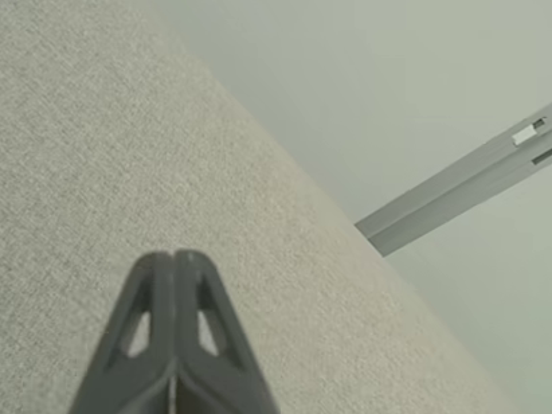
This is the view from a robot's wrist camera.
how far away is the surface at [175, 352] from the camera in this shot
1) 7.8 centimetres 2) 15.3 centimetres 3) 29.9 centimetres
1) 7.8 centimetres
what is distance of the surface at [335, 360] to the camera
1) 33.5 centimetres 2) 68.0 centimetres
1) 33.5 centimetres
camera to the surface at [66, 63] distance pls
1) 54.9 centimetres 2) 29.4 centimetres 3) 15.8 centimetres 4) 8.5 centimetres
2) 29.4 centimetres
